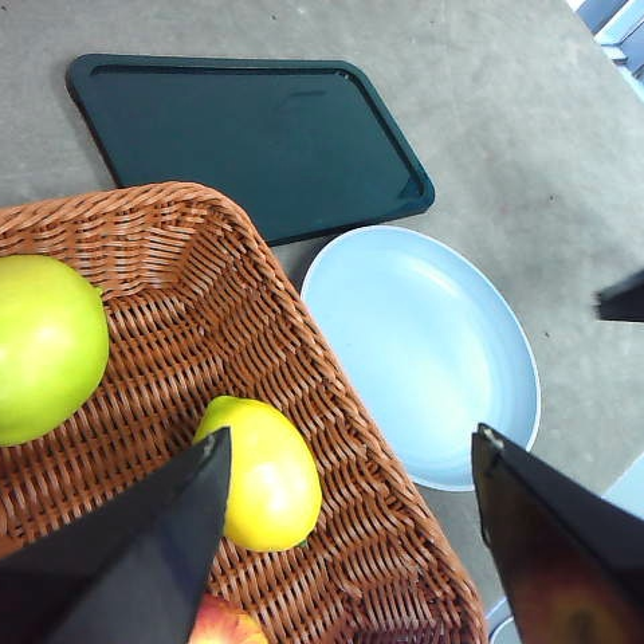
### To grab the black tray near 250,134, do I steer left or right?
Left

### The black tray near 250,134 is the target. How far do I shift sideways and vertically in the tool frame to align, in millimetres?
Left 79 millimetres, up 43 millimetres

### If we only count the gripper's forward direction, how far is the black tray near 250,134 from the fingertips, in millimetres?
Roughly 374 millimetres

